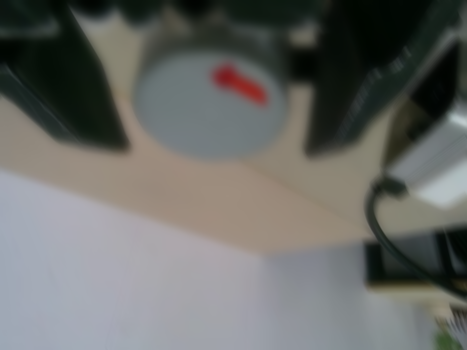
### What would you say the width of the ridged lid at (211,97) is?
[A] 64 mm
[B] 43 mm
B

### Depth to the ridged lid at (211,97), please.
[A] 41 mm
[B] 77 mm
B

